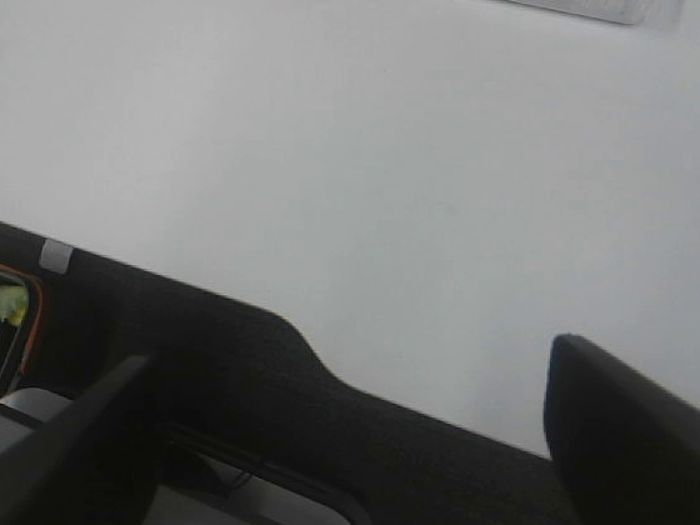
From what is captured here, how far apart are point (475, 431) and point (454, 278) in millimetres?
82

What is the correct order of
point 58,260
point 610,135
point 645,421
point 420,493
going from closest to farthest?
point 645,421 < point 610,135 < point 420,493 < point 58,260

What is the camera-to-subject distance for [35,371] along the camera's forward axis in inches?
45.10

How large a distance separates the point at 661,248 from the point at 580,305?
2.14 inches

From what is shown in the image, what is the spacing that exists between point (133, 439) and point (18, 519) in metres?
0.03

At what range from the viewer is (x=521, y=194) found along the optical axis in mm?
361

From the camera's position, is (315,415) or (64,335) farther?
(64,335)

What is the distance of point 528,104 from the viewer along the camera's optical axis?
1.223ft

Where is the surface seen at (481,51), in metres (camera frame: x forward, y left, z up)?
(0.385, -0.082, 0.131)

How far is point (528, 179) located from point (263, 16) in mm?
205

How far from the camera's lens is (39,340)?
111.5 centimetres

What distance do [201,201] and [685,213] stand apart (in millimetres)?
279

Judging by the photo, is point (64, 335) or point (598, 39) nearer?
point (598, 39)

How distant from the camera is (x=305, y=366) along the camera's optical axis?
37.1 cm

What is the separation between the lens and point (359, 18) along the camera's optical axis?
0.40 m

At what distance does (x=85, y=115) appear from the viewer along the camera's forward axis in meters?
0.41

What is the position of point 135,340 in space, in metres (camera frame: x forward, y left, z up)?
(1.169, 0.397, -0.144)

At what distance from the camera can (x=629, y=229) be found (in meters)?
0.35

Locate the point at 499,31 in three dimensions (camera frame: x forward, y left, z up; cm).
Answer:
(38.6, -9.3, 14.4)

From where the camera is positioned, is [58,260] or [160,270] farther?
[58,260]

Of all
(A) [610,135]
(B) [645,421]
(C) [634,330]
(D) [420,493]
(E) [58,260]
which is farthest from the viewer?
(E) [58,260]

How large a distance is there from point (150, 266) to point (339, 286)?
0.12 meters

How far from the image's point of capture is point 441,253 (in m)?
0.36
